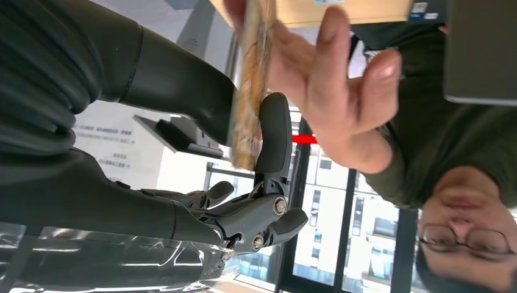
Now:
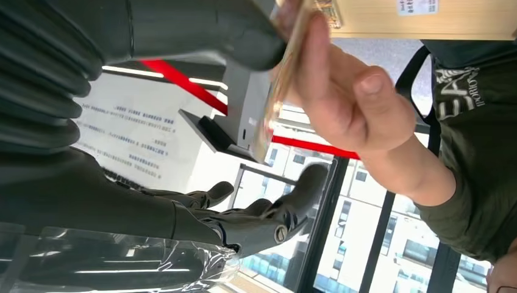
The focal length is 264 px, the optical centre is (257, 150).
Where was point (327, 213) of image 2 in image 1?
[296, 203]
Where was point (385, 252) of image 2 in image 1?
[357, 233]
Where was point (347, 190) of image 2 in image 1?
[314, 179]
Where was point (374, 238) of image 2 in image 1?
[342, 220]
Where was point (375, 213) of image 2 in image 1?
[342, 196]
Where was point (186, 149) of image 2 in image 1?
[147, 159]
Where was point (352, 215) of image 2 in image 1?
[322, 202]
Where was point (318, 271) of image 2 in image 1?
[296, 261]
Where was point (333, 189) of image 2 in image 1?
[299, 179]
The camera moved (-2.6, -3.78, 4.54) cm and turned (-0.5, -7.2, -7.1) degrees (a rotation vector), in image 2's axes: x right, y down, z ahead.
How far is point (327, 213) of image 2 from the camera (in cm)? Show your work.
Same point in image 1: (296, 203)
Lens distortion: small
With the camera's turn undone = (296, 203) rotated by (0.5, 7.2, 7.1) degrees = (324, 209)
Parallax in y = 209 − 213 = -4 px, too small to triangulate
Estimated depth ≈ 318.2 cm
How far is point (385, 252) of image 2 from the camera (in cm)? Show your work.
Same point in image 1: (357, 233)
Lens distortion: small
With the camera's turn undone = (357, 233) rotated by (0.5, 7.2, 7.1) degrees = (385, 249)
Parallax in y = 249 − 252 = -3 px, too small to triangulate
Estimated depth ≈ 284.8 cm
